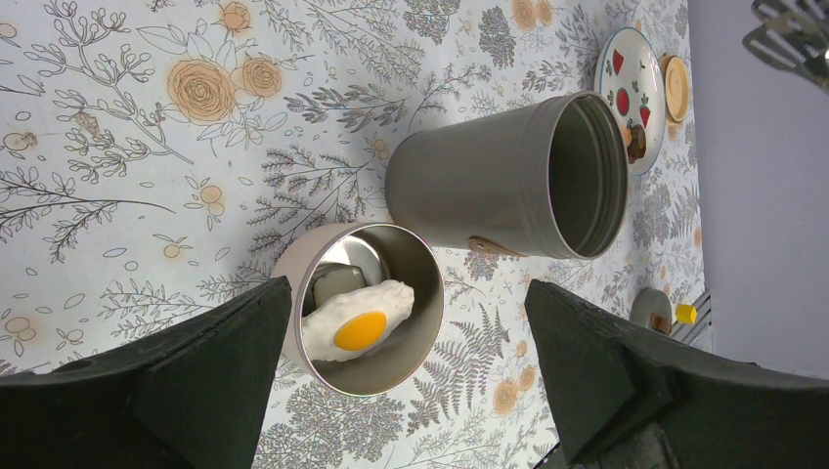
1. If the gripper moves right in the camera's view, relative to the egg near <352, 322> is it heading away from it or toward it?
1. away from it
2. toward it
1
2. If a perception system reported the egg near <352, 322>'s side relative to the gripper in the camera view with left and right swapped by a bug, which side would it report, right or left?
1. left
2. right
2
